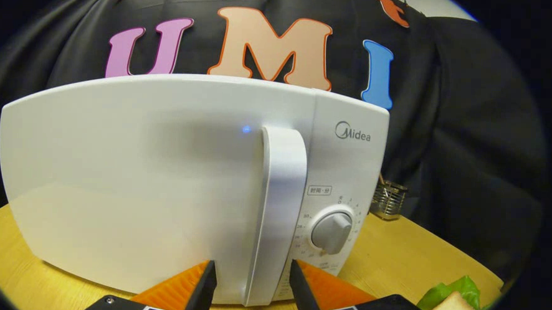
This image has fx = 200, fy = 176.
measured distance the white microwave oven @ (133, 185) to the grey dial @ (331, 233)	15 cm
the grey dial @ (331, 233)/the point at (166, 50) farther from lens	the point at (166, 50)
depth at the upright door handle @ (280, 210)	10 cm
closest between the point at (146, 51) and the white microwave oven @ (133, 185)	the white microwave oven @ (133, 185)
